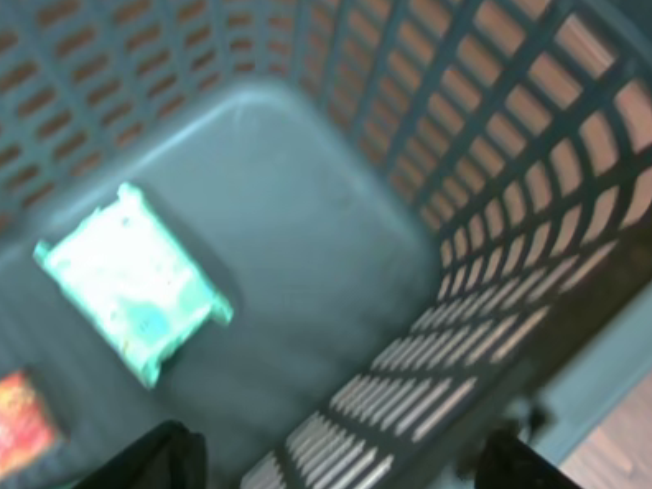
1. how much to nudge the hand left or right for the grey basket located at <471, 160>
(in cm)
Close to 7.8 cm right.
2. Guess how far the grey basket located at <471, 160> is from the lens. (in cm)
Approximately 30.9 cm.
